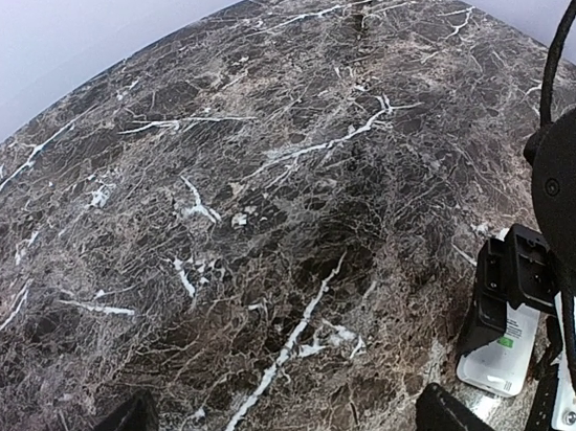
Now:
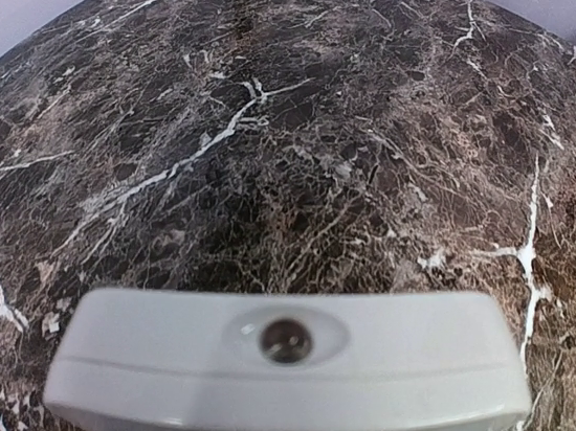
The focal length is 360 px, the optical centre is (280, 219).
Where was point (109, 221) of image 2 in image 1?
[286, 166]
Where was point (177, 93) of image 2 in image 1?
[331, 94]
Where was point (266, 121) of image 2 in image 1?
[391, 126]
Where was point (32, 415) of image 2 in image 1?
[215, 273]
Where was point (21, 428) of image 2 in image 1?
[203, 281]
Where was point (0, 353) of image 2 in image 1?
[193, 234]
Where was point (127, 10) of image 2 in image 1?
[285, 19]
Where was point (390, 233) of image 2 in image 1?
[457, 206]
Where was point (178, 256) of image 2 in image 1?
[331, 194]
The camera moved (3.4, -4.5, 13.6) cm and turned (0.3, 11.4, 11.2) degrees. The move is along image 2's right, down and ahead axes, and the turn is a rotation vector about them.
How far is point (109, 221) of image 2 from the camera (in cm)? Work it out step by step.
Match in image 1: (286, 166)
Lens distortion: too large to triangulate
Depth by eye ≈ 20.7 cm
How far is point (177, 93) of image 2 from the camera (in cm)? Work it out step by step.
Match in image 1: (331, 94)
Lens distortion: too large to triangulate
Depth by eye ≈ 26.7 cm
